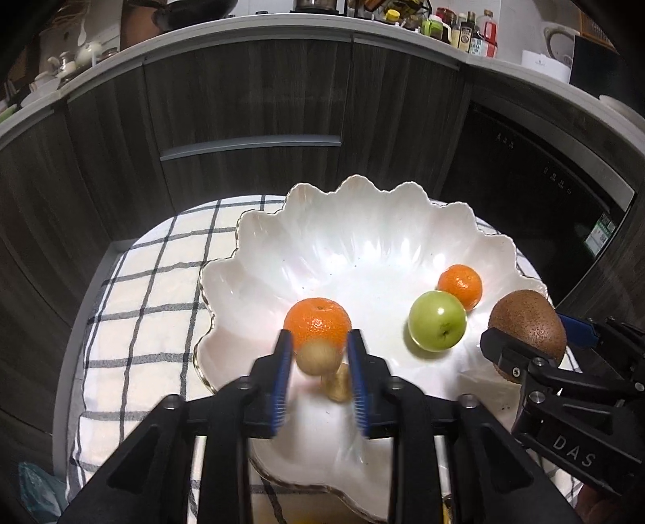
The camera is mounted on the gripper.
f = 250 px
How far away from the viewer does the white scalloped bowl at (x=363, y=193) sit (centimeters)?
Answer: 24.6 cm.
Looking at this photo, what's the depth of the black-and-white checked cloth at (x=154, y=290) (centimeters)?
Answer: 21.8 cm.
distance camera the green round fruit at (x=437, y=321)
Use centimeters.
Answer: 16.3 cm.
Estimate depth: point (x=516, y=193). Use centimeters.
Answer: 47.2 cm.
Guess how far point (x=347, y=214) is from the lens. Use centimeters.
Answer: 24.8 cm.
Depth of point (x=431, y=117) minus depth of point (x=483, y=382) (centimeters)?
Answer: 46.6 cm.
Work out whether point (x=394, y=369) or point (x=213, y=115) is the more distant one.
Answer: Point (x=213, y=115).
